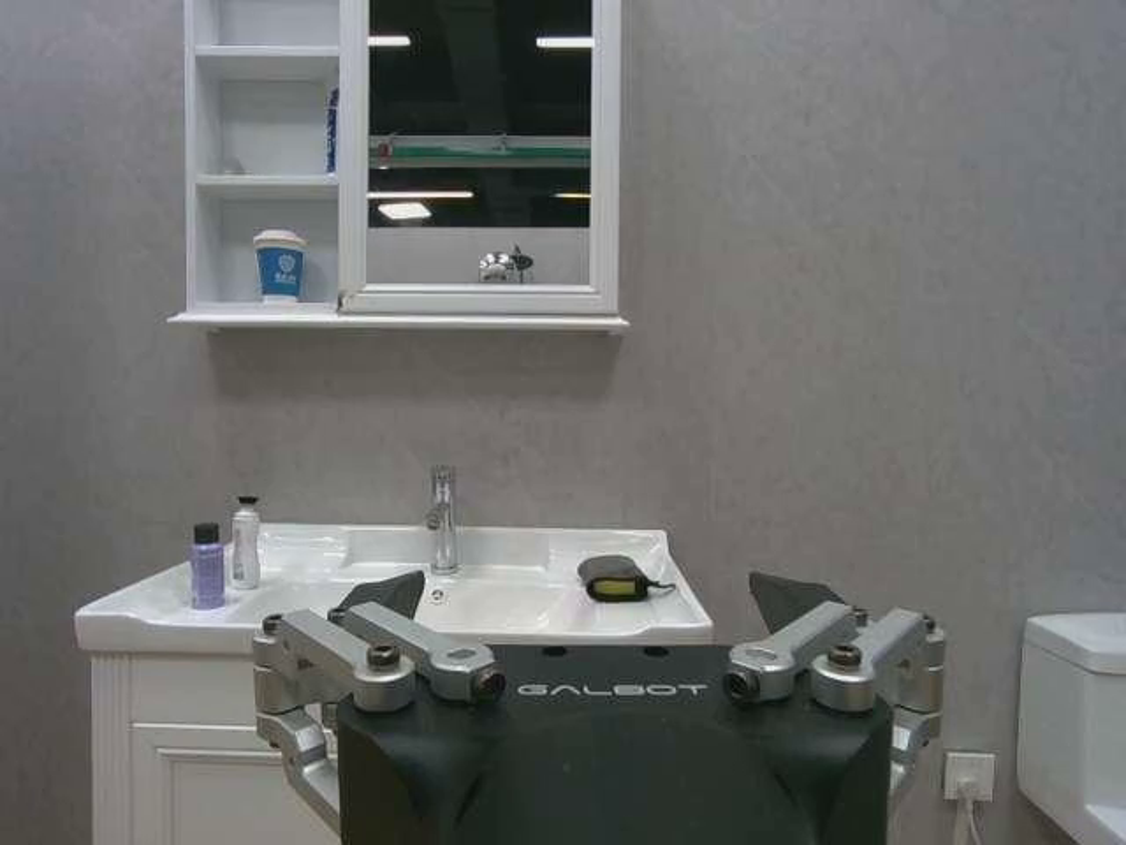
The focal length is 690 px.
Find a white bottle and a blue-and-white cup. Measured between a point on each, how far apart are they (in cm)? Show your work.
White bottle: at (243, 527), depth ≈ 110.3 cm
Blue-and-white cup: at (278, 247), depth ≈ 119.9 cm
Difference across the image ≈ 47.7 cm
Depth difference = 119.9 - 110.3 = 9.6 cm
Total distance = √(difference across the image² + depth difference²) = √(47.7² + 9.6²) = 48.7 cm
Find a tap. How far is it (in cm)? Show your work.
Pixel: (444, 514)
Edge pixels: (439, 465), (443, 574)
Size in the image = √((443 - 439)² + (574 - 465)²) = 109 px
Actual size ≈ 19.9 cm
Distance = focal length · actual size / size in the image = 690 · 19.9 / 109 = 126.0 cm
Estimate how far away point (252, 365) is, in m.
1.312
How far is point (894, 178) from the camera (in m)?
1.268
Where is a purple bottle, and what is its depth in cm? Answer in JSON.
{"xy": [208, 576], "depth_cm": 100.1}
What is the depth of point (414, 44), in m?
1.188
